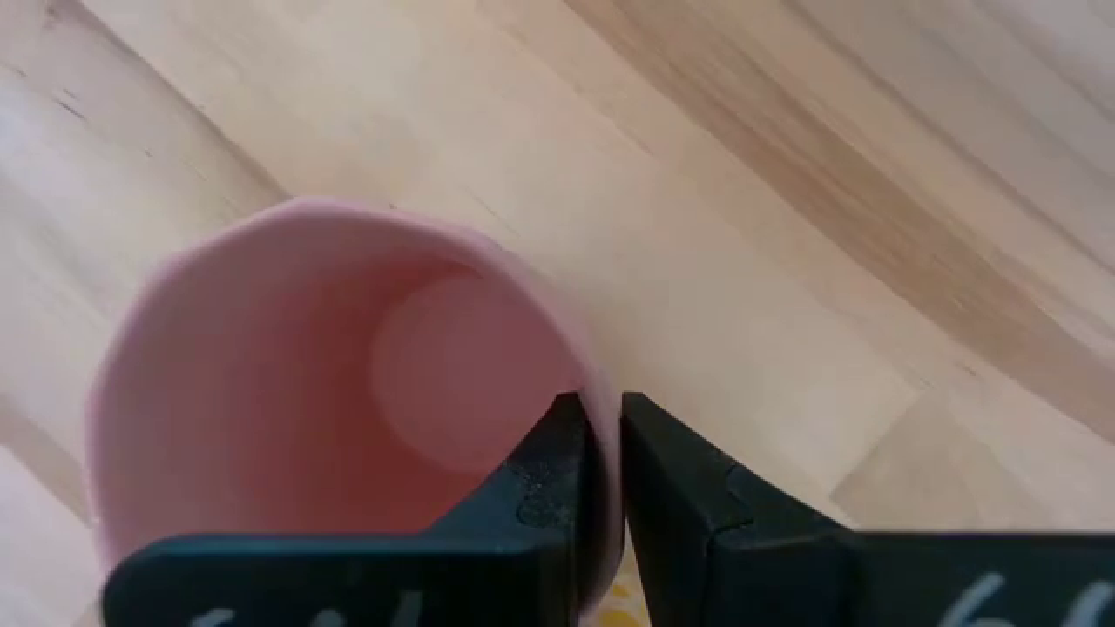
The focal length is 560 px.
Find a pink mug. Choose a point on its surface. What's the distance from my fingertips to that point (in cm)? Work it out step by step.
Where the fingertips would meet: at (607, 413), depth: about 10.9 cm
Pink mug: at (345, 354), depth: about 15.5 cm
Forward = object depth - fingertip depth = 15.5 - 10.9 = 4.6 cm
Right of the fingertips: about -6.8 cm
Down from the fingertips: about -0.8 cm
Straight-line distance = sqrt(forward^2 + right^2 + down^2) = sqrt(4.6^2 + (-6.8)^2 + (-0.8)^2) = 8.2 cm
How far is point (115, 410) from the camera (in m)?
0.100
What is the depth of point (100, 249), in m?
0.202
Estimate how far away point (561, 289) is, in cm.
19.2
